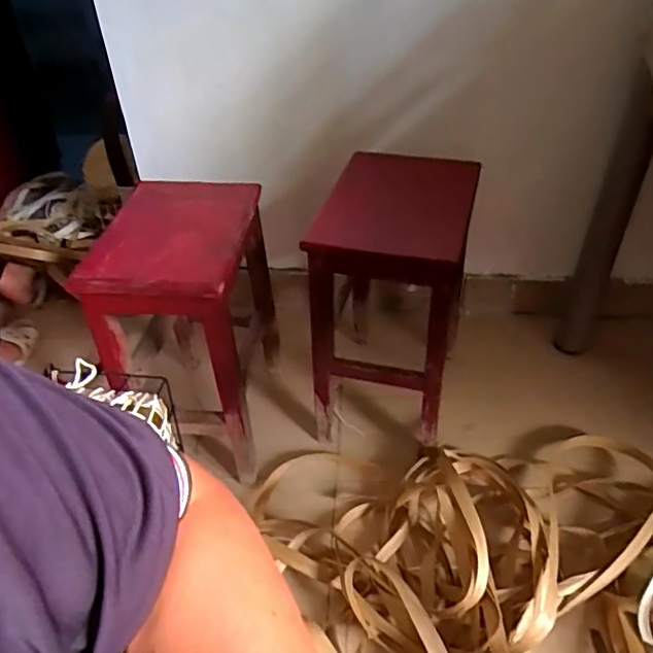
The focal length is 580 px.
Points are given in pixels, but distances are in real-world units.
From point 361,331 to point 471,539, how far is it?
57.6 centimetres

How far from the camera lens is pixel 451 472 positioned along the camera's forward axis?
3.405ft

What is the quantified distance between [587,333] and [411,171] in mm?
592

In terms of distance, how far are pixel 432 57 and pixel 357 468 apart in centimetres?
79.7

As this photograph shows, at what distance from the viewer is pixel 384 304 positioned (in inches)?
60.70

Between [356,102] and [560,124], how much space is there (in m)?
0.497

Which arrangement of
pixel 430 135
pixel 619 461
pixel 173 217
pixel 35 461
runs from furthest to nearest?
pixel 430 135 > pixel 619 461 > pixel 173 217 > pixel 35 461

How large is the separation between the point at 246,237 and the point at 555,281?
811mm

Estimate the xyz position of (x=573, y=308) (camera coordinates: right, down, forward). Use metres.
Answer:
(0.576, -0.042, 1.363)

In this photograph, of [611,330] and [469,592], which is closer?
[469,592]

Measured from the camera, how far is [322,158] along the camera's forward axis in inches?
50.83

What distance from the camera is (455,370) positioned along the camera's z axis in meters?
1.416

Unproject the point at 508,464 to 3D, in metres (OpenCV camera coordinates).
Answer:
(0.347, 0.262, 1.114)

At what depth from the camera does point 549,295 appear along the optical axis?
139.8 cm

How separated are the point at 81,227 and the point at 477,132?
4.033 ft

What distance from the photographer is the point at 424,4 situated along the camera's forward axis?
3.370ft

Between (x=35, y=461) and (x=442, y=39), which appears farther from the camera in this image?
(x=442, y=39)

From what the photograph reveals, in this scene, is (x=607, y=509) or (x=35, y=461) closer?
(x=35, y=461)

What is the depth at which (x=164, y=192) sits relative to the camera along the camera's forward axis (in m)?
1.007

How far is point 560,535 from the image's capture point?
3.208ft

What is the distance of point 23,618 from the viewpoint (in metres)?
0.206

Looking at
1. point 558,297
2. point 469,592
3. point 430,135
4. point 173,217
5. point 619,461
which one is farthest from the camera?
point 558,297

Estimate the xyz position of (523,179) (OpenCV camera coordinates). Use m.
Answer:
(0.477, -0.355, 1.413)
